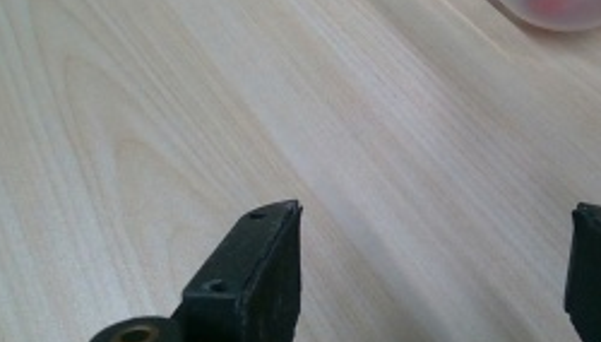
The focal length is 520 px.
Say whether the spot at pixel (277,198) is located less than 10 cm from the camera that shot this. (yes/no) No.
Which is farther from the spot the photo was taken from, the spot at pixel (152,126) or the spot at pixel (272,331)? The spot at pixel (152,126).
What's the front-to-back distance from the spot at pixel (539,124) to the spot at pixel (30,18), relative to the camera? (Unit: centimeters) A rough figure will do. 6 cm.
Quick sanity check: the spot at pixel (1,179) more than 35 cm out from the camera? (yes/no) No.
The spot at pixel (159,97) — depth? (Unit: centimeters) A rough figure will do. 18 cm.
